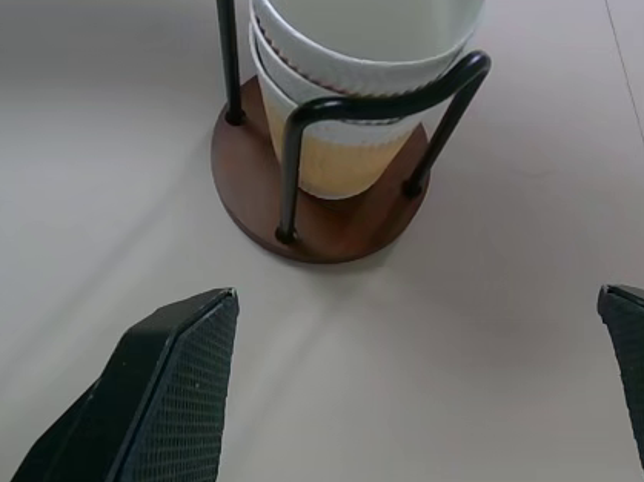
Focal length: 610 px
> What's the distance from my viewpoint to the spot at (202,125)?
~30.3 cm
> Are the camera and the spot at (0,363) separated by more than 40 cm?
no
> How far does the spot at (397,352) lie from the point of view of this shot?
~27.7 cm
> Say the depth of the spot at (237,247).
~28.5 cm
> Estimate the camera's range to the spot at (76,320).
~26.7 cm
